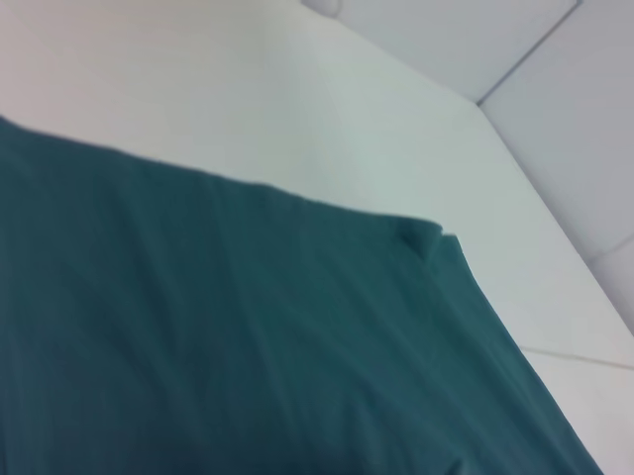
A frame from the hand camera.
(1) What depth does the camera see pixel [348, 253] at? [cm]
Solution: 51.0
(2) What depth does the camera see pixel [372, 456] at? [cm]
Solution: 37.6
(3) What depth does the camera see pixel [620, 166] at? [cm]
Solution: 94.2
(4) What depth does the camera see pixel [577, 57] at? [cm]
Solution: 100.6
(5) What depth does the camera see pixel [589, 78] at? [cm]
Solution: 98.8
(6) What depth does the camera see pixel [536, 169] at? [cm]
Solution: 105.0
